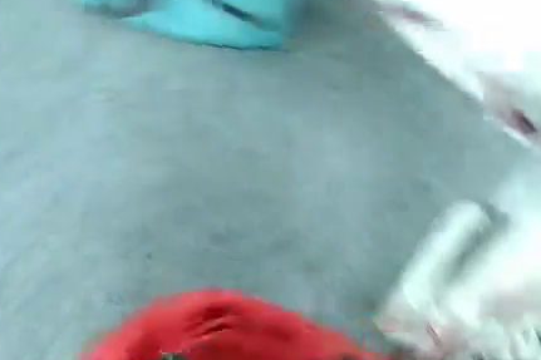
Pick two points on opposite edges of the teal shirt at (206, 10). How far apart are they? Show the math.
Actual size ~ 14.3 cm
Edge pixels: (88, 10), (293, 10)
Size in the image = 293 - 88 = 205 px
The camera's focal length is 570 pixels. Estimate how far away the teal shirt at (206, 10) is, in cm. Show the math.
Depth = focal length * actual size / size in the image = 570 * 14.3 / 205 = 39.8 cm
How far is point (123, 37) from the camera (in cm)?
39.0
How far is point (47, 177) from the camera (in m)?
0.36
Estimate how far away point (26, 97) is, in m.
0.38
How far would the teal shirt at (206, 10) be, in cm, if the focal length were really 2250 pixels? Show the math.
Depth = focal length * actual size / size in the image = 2250 * 14.3 / 205 = 157.0 cm
